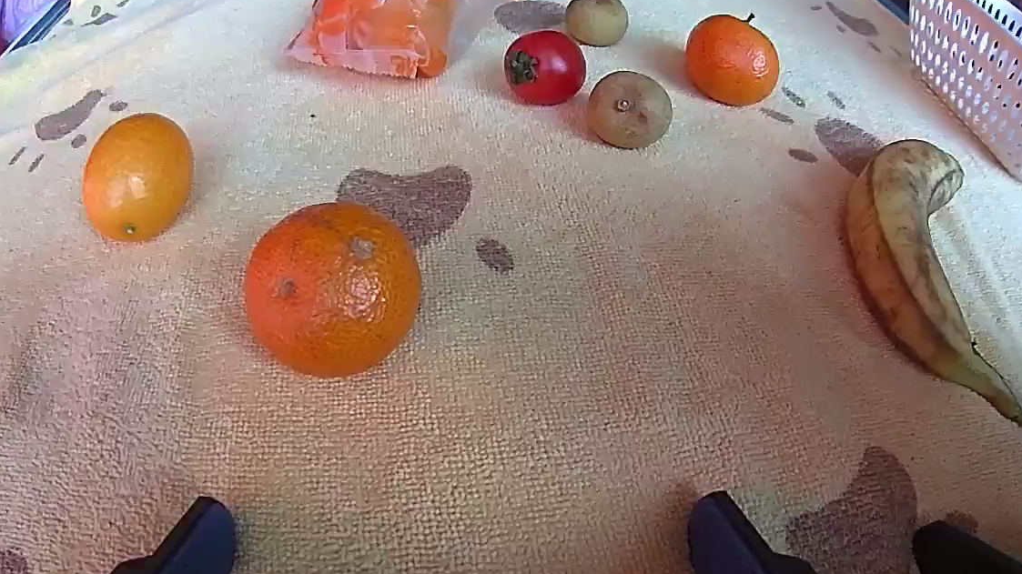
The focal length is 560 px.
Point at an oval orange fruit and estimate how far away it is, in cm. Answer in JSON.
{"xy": [138, 176], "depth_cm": 14.3}
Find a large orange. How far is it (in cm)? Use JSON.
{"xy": [332, 288], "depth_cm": 11.1}
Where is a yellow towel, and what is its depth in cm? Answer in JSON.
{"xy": [465, 430], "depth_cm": 12.2}
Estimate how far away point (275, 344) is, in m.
0.118
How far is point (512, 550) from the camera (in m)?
0.107
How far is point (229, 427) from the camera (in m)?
0.123
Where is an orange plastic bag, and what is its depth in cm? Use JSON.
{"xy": [392, 13], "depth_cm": 17.0}
